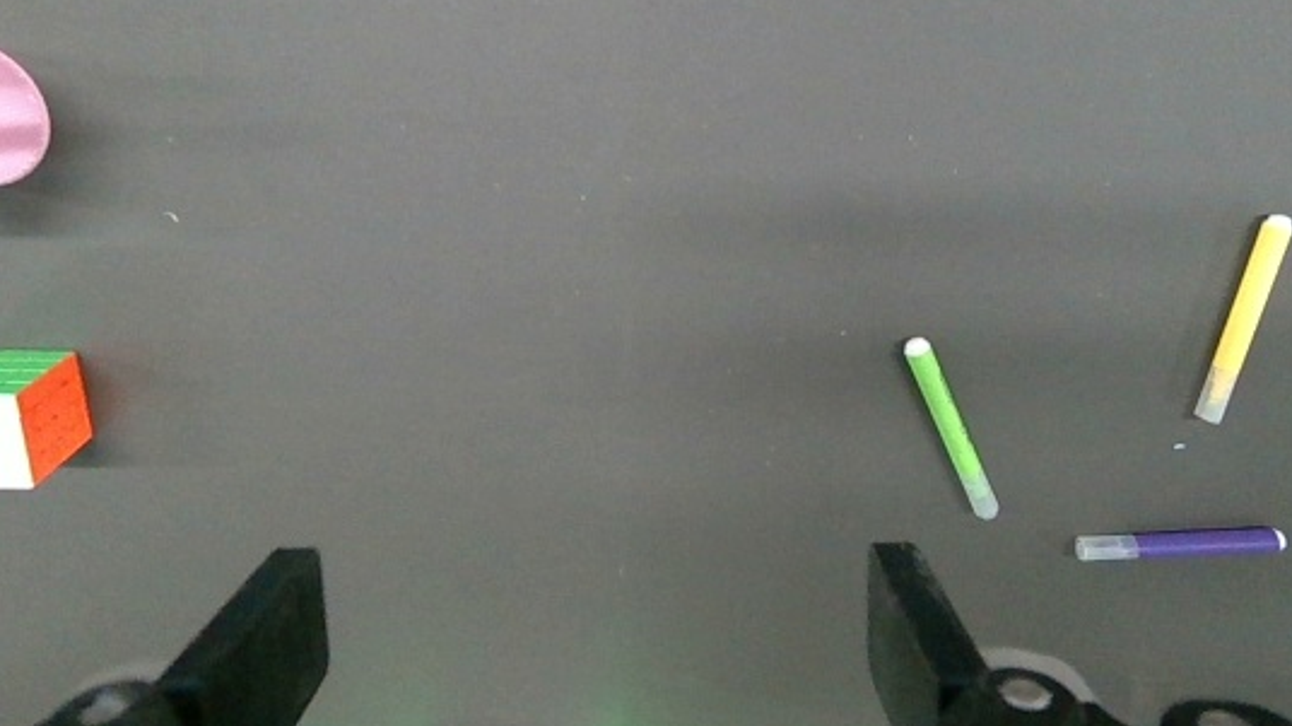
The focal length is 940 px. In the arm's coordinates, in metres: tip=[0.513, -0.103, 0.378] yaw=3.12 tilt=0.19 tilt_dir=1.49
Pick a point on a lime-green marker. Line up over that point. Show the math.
Lime-green marker: pixel (921, 355)
Spot straight below the gripper: (646, 178)
Error right in the picture ≈ 0.162 m
Error up in the picture ≈ -0.110 m
Picture right, in the arm's axes = (cos(yaw), sin(yaw)) = (cos(3.12), sin(3.12)) = (-1.000, 0.022)
Picture up, in the arm's axes = (-sin(yaw), cos(yaw)) = (-0.022, -1.000)
Move = error right · picture right + error up · picture up = 0.162 · (-1.000, 0.022) + (-0.110) · (-0.022, -1.000) = (-0.160, 0.114) m
Goal = tip + move = (0.513, -0.103) + (-0.160, 0.114) = (0.353, 0.011) m
Length of the move = √((-0.160)² + 0.114²) = 0.196 m
Already lined up (within 0.02 m)? 0.196 ≥ 0.02, so no
